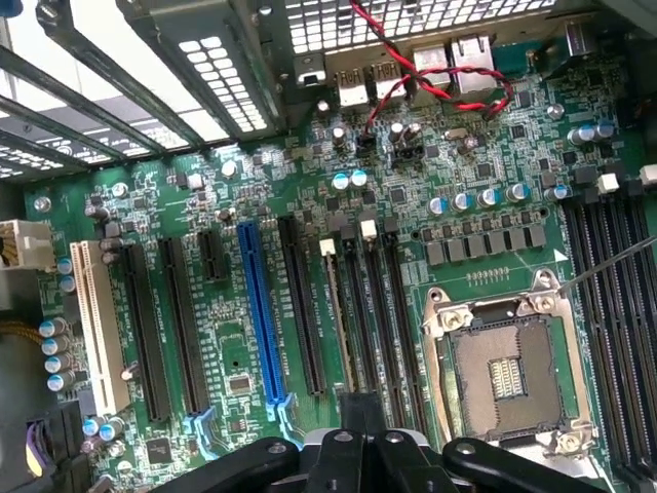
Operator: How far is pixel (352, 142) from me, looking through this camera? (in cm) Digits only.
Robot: 21.0
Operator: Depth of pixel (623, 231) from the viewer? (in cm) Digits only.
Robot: 20.2
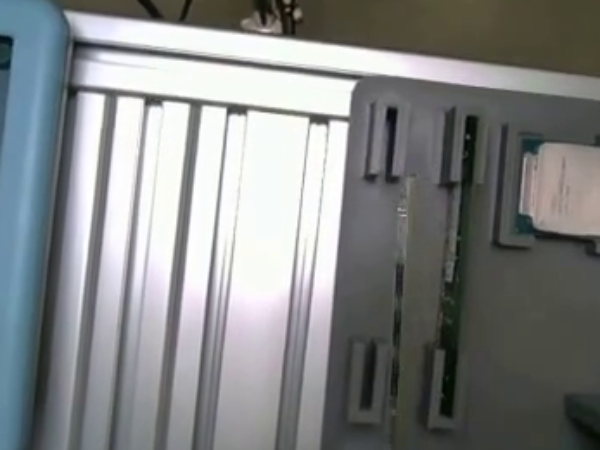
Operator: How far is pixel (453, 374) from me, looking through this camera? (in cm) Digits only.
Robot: 30.2
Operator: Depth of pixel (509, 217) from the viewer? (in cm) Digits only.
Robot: 31.3
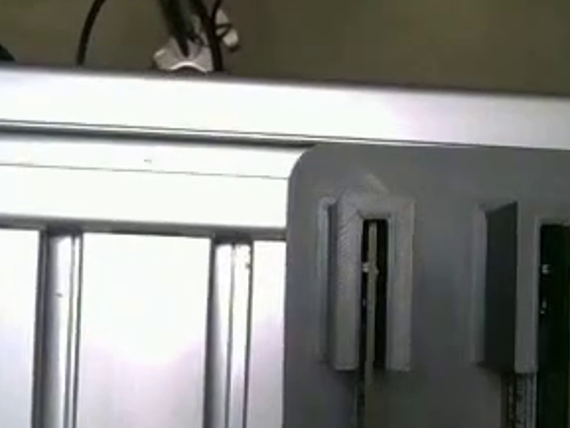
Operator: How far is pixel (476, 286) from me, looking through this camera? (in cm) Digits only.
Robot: 17.3
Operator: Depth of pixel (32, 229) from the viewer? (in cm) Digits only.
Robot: 18.5
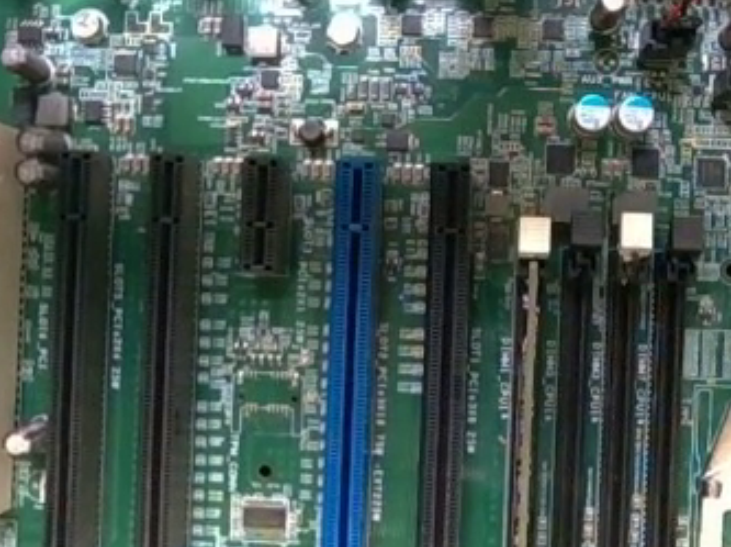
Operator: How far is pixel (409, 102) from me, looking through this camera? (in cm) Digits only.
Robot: 19.6
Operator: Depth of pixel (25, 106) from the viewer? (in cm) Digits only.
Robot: 20.6
